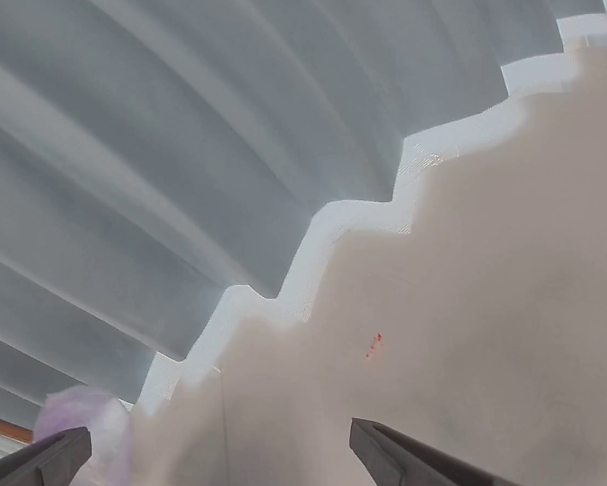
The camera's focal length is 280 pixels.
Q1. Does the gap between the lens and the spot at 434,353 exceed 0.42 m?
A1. No

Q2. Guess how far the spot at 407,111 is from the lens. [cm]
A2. Roughly 40.6 cm.

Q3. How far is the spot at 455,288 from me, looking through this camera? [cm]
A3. Looks like 28.1 cm.

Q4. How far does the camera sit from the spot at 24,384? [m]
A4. Close to 0.375 m.

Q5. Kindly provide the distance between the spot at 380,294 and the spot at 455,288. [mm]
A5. About 88 mm apart.

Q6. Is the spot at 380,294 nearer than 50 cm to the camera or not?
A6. Yes

